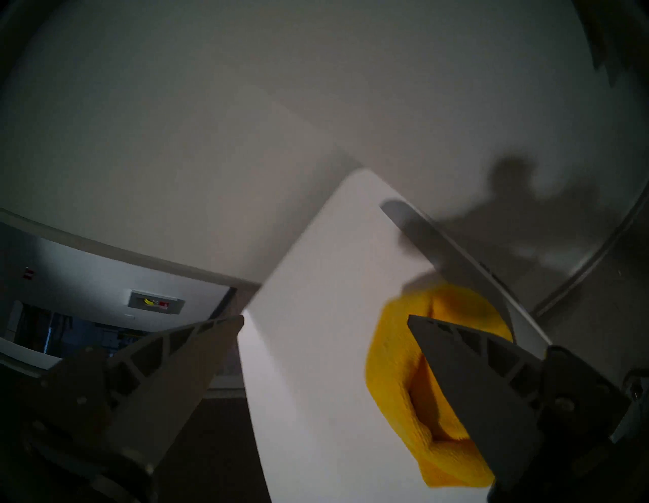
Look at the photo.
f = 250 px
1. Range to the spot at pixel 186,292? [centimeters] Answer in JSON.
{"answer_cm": 274.0}
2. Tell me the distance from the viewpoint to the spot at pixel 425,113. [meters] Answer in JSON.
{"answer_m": 0.167}
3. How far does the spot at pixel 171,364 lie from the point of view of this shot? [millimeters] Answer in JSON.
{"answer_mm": 64}
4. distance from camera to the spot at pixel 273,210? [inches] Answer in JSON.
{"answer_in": 20.5}
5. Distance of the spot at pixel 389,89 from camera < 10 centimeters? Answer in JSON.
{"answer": false}
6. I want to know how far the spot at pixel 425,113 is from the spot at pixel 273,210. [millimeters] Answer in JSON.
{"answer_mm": 397}
